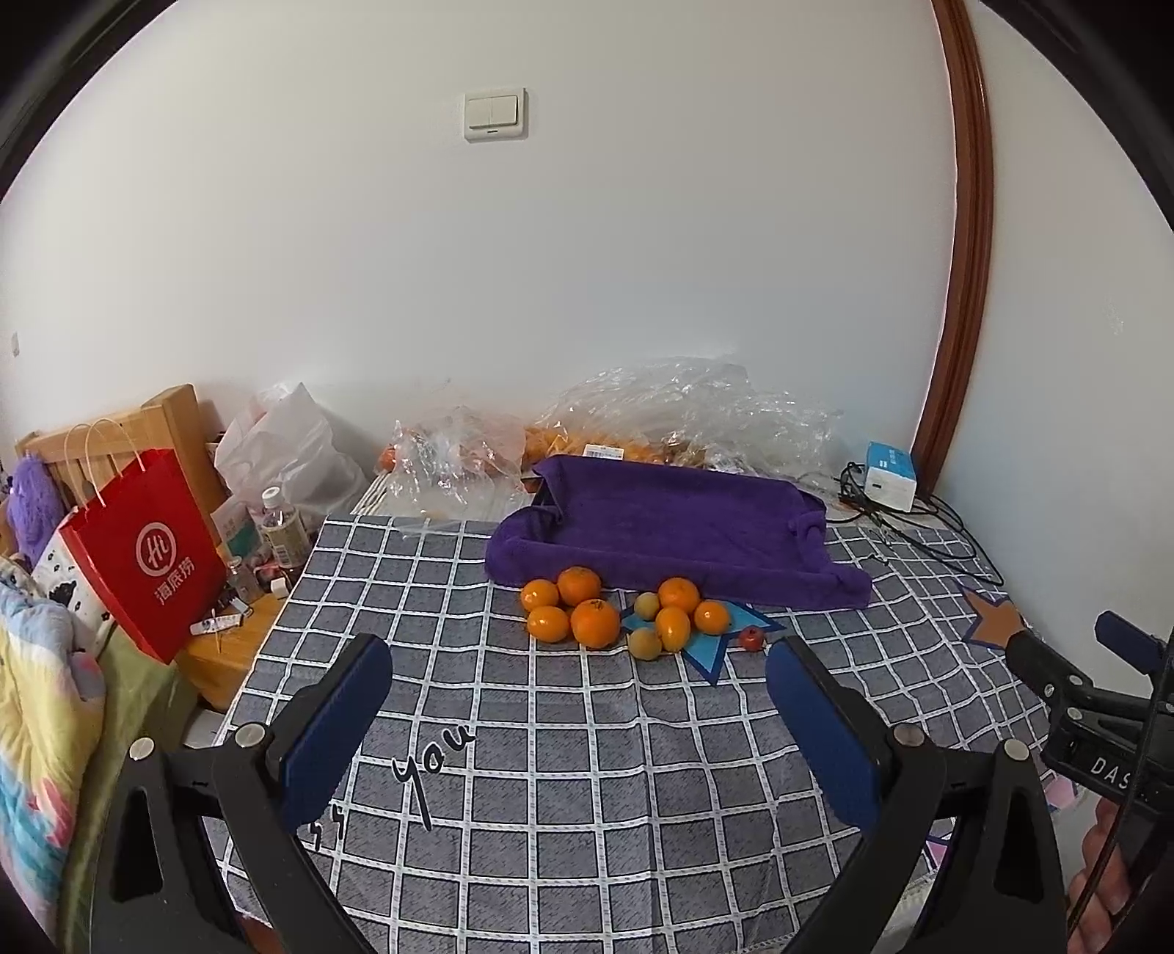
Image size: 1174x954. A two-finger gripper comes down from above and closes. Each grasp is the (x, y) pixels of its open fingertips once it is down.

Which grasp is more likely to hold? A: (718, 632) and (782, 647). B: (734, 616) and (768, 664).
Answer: B

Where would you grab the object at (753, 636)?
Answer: [[735, 663], [762, 619]]

